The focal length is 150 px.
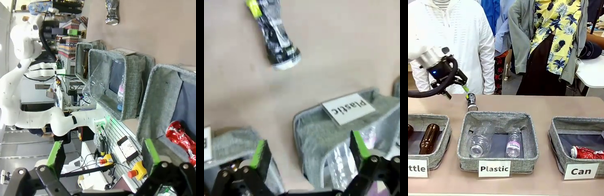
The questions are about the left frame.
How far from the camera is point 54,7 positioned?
3088mm

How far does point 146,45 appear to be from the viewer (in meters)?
0.458

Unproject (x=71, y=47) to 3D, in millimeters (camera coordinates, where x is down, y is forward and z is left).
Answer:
(-721, 2027, 380)

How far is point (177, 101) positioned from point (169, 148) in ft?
0.439

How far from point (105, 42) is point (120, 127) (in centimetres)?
49.7

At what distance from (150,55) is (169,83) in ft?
0.441

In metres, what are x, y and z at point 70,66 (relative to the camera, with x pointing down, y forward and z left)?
(-0.471, 2.173, 0.410)

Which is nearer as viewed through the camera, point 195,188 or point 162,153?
point 195,188

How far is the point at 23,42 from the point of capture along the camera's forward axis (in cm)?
55.0

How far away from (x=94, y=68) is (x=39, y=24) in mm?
323

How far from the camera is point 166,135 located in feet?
1.090

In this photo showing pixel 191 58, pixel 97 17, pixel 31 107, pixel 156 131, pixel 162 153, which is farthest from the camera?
pixel 31 107

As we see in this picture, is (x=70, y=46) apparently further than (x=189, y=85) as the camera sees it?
Yes

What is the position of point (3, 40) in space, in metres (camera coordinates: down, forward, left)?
(-1.773, 3.633, 2.877)

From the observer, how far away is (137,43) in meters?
0.501

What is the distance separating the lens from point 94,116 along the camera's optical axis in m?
1.026

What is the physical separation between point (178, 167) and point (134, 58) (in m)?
0.367

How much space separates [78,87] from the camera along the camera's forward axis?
8.433ft

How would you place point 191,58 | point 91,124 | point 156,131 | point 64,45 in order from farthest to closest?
point 64,45 > point 91,124 > point 156,131 > point 191,58

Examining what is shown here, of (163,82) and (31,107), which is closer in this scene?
(163,82)

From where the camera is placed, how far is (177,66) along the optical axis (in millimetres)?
274

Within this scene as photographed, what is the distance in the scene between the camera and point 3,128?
11.852 feet

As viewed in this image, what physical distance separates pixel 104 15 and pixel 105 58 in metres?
0.284
